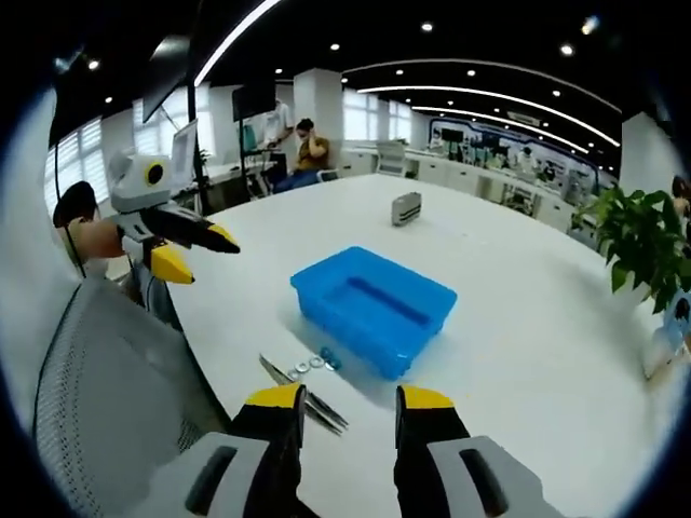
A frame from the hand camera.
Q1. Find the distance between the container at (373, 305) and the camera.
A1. 30.4 cm

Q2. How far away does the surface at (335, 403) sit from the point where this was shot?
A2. 19.3 cm

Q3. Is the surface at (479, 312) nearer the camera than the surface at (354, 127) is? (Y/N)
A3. Y

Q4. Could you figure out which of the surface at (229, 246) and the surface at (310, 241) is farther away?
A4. The surface at (310, 241)

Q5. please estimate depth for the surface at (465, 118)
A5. 458.3 cm

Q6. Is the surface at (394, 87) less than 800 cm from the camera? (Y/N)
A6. Y

